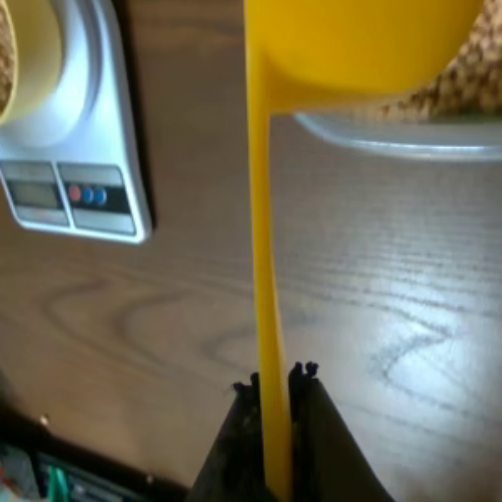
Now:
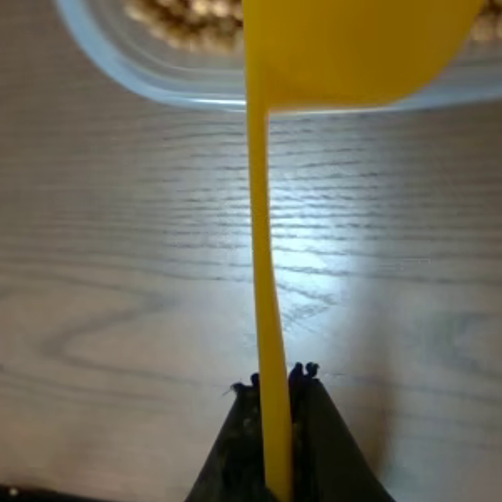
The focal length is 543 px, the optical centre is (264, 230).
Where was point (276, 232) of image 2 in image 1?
[403, 265]
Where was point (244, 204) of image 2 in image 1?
[382, 240]
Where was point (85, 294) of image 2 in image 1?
[243, 304]
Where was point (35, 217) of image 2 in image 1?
[218, 236]
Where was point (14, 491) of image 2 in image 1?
[150, 478]
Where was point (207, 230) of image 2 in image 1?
[350, 260]
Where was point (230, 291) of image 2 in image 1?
[363, 315]
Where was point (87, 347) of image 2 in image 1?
[236, 351]
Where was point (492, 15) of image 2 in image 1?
out of view
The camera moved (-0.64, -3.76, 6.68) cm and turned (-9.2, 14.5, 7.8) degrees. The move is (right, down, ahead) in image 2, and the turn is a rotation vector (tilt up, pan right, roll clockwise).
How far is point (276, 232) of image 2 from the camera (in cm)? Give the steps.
Match in image 1: (403, 265)
Lens distortion: small
Without the rotation = (403, 265) rotated by (9.2, -14.5, -7.8) degrees = (261, 168)
Disparity in y = 168 − 232 = -64 px
Pixels from centre = 168 − 230 = -62 px
Depth = (focal length × move down − pixels from centre × move ahead) / disparity = (543 × (-3.76) − (-62) × 6.68) / (-64) = (-2041.68 − (-414.16)) / (-64) = -1627.52 / (-64) = 25.4 cm
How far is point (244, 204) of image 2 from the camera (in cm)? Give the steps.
Match in image 1: (382, 240)
Lens distortion: small
Without the rotation = (382, 240) rotated by (9.2, -14.5, -7.8) degrees = (238, 146)
Disparity in y = 146 − 204 = -58 px
Pixels from centre = 146 − 230 = -84 px
Depth = (focal length × move down − pixels from centre × move ahead) / disparity = (543 × (-3.76) − (-84) × 6.68) / (-58) = (-2041.68 − (-561.12)) / (-58) = -1480.56 / (-58) = 25.5 cm
